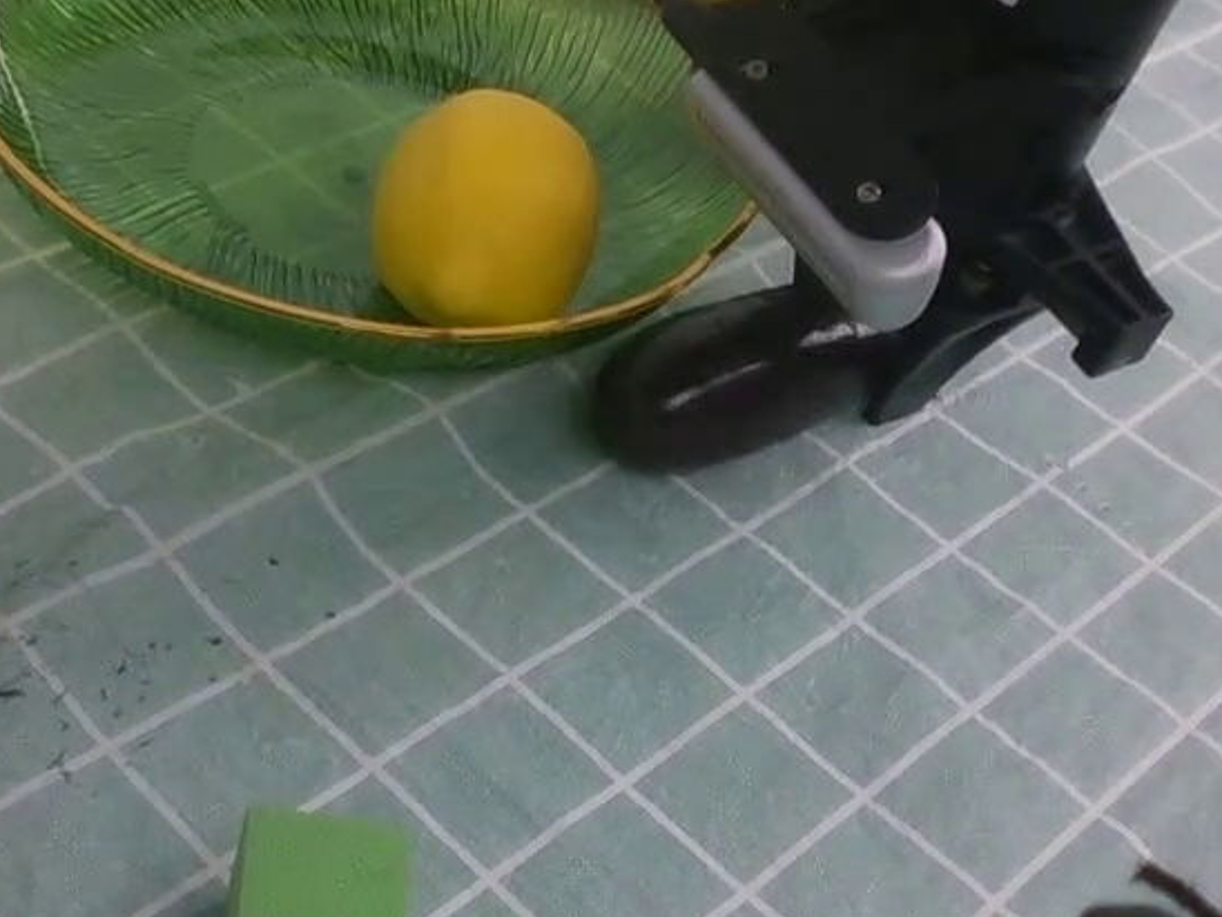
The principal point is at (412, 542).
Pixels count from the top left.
Q: What translation vector, in meters, points from the camera to the yellow lemon? Axes: x right, y down, z forward.
A: [0.018, -0.098, 0.553]
